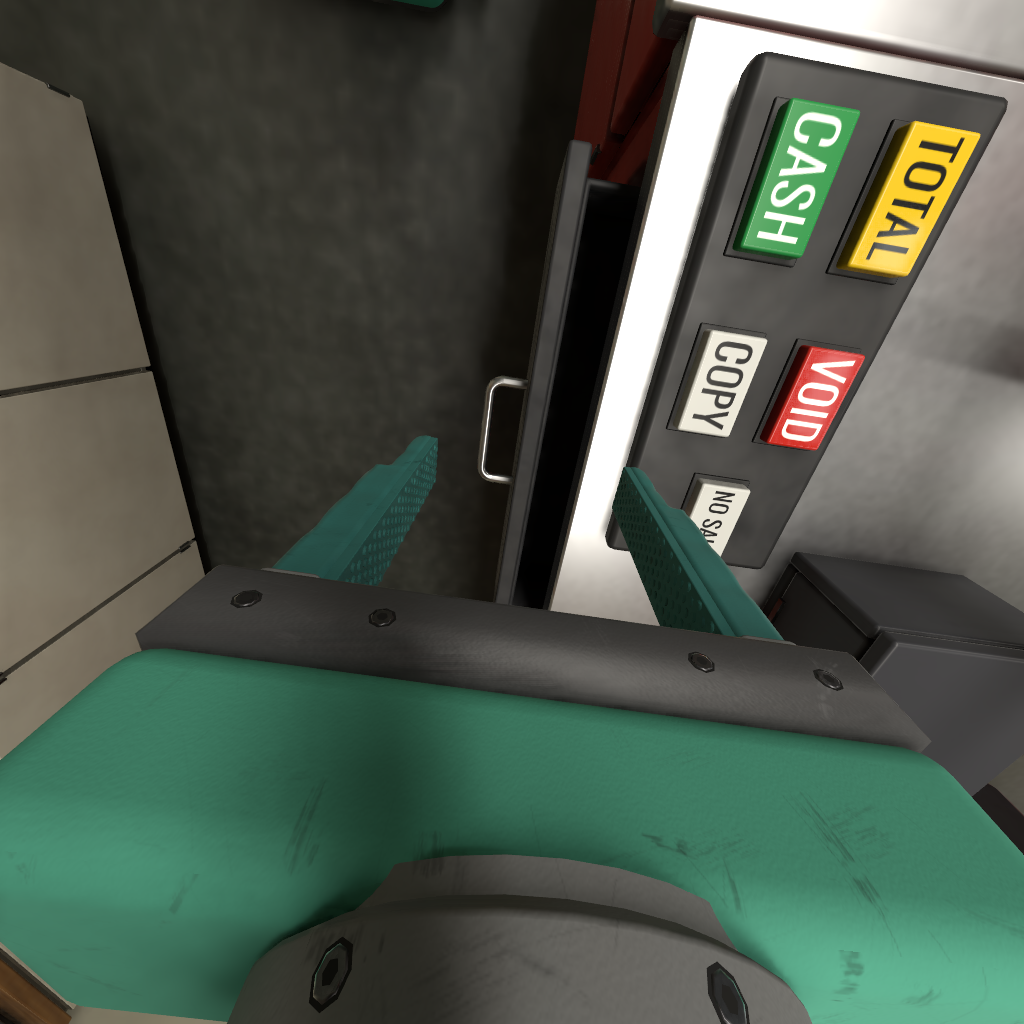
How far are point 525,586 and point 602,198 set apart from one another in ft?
1.295

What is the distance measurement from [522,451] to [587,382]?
128 mm

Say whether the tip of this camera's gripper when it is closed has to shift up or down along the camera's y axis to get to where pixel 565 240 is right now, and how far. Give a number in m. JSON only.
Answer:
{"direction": "up", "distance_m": 0.171}

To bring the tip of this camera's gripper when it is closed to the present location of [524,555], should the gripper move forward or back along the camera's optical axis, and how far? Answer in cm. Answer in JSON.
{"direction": "forward", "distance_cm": 31.5}

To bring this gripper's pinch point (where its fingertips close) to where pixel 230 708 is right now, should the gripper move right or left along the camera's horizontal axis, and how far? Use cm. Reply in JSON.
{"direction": "left", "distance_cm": 4.5}

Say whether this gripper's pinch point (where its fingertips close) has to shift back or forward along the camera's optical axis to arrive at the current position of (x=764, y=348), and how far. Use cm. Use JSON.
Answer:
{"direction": "forward", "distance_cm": 2.8}

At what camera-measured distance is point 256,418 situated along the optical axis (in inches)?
47.10

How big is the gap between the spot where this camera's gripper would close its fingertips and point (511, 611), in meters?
0.135

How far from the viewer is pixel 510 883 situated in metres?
0.037

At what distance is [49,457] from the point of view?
0.838m

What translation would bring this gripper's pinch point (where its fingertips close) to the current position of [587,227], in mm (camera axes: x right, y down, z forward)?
(60, -235, 152)

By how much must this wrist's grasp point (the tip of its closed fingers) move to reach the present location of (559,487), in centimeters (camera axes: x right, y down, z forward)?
(4.8, -0.9, 26.9)

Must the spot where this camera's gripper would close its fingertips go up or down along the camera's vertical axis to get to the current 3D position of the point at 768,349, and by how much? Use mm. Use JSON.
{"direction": "up", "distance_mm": 80}

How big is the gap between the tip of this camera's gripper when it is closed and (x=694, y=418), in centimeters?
12.5

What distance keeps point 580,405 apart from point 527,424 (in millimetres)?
116

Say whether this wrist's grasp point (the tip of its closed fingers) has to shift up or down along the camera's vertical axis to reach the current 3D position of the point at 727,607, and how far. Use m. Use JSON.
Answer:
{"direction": "down", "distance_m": 0.045}

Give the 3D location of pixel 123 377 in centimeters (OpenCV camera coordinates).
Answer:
(-94.4, -32.7, 97.2)

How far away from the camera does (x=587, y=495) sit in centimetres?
31.7

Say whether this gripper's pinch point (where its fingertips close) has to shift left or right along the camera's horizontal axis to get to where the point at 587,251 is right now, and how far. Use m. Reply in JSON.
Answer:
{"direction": "right", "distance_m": 0.061}

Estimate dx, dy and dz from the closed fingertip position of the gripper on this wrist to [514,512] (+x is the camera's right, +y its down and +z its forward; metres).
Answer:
(-0.006, 0.020, 0.174)
